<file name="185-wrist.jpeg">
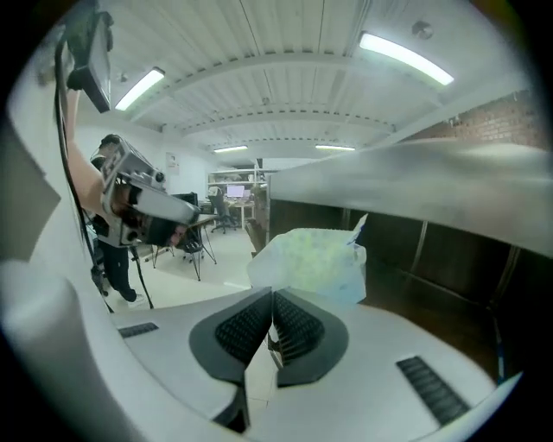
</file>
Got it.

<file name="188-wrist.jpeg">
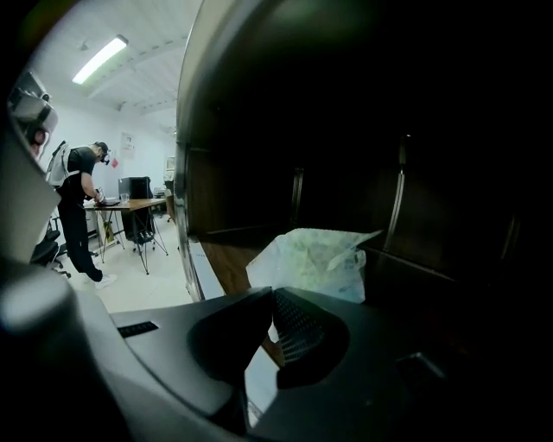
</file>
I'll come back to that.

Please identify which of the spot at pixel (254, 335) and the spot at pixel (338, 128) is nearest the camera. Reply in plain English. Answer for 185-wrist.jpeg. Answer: The spot at pixel (254, 335) is nearer.
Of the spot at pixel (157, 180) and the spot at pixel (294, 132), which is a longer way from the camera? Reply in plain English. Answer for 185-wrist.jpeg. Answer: The spot at pixel (294, 132) is the more distant one.
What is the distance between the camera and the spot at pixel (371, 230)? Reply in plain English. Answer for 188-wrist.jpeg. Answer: Its depth is about 1.0 feet.
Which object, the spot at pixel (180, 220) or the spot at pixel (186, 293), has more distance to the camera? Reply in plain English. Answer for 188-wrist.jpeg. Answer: The spot at pixel (186, 293) is the farther one.
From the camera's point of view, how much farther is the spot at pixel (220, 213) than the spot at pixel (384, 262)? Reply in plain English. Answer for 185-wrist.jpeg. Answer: The spot at pixel (220, 213) sits 8.5 feet further back.
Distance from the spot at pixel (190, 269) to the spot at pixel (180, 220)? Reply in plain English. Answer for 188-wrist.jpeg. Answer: Looks like 0.5 feet.
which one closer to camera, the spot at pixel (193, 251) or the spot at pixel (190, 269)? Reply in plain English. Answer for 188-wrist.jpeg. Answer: The spot at pixel (193, 251) is nearer.
